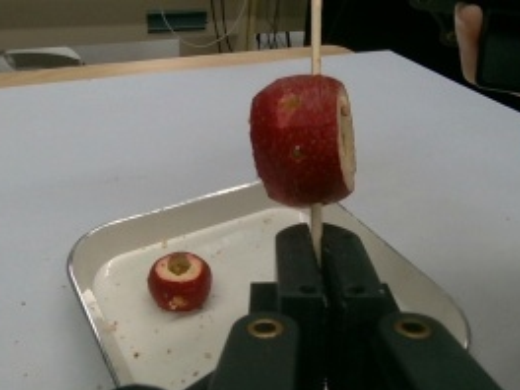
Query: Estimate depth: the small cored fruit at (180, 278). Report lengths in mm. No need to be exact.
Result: 192 millimetres
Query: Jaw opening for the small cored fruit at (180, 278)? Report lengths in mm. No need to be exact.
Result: 27 millimetres
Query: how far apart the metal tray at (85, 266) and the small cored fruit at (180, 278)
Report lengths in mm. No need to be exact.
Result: 51 millimetres
